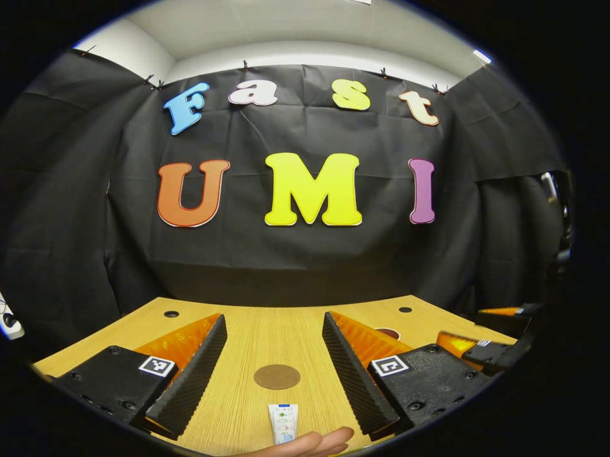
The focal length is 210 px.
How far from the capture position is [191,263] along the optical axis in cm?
60.3

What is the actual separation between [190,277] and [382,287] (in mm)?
713

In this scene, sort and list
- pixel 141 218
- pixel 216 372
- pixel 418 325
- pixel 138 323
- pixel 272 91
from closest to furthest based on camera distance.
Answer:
pixel 216 372, pixel 138 323, pixel 418 325, pixel 141 218, pixel 272 91

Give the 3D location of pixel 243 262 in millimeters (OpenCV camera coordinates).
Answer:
(-202, 128, 637)

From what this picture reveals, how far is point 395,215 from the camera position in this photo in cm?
71.7

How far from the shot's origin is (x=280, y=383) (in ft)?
0.88

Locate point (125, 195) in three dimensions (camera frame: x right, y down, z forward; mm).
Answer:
(-631, -141, 504)

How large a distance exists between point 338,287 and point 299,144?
603 mm

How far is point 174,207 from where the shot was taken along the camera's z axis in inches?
23.64

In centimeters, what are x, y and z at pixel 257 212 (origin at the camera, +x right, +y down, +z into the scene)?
(-15.8, -5.9, 65.6)

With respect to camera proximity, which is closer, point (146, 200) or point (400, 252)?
point (146, 200)

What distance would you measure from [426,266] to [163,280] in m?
1.04

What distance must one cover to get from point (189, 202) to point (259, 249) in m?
0.31

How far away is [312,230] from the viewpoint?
0.68m

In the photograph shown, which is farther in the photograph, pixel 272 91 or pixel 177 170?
pixel 272 91

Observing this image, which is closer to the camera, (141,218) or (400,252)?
(141,218)

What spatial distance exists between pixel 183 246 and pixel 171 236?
6.5cm

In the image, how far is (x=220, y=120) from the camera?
0.65 metres

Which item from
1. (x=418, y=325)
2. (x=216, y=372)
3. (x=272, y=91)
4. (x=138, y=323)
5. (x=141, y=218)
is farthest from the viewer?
(x=272, y=91)

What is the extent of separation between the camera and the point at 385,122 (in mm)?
743

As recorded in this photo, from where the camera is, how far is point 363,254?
27.52 inches

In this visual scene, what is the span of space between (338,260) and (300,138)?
0.52 metres

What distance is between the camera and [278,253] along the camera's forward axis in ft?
2.16
